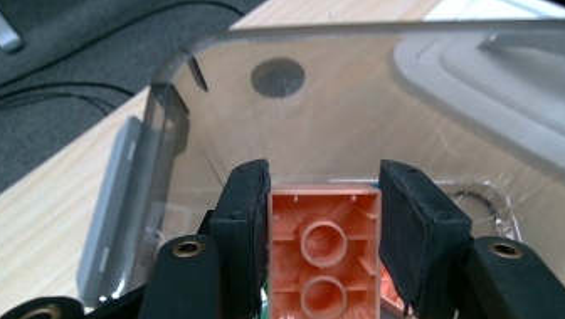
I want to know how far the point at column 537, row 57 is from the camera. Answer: approx. 181 mm
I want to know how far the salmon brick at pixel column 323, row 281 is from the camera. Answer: approx. 92 mm
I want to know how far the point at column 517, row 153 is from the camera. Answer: approx. 278 mm
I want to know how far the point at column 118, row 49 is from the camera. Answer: approx. 1323 mm
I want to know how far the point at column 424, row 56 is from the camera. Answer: approx. 187 mm
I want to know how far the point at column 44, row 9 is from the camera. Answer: approx. 1471 mm
